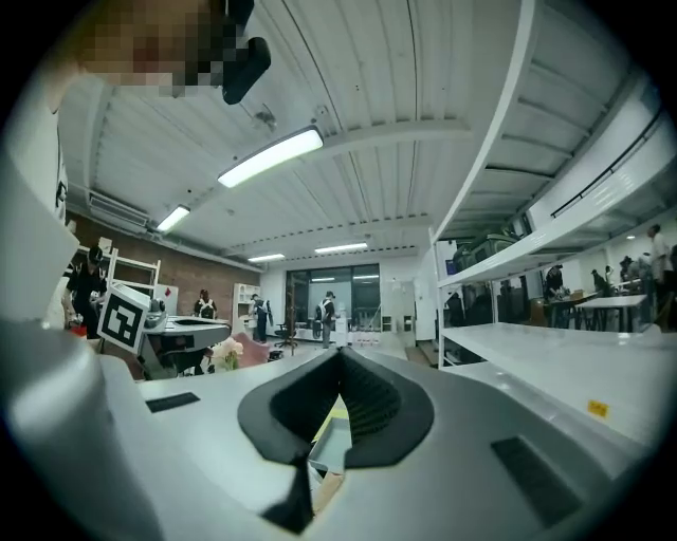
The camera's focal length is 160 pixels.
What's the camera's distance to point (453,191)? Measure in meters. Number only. 2.07
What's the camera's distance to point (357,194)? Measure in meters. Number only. 2.35
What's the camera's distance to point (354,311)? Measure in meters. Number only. 4.71
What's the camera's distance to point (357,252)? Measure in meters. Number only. 4.90
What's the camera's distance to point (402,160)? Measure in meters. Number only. 1.65
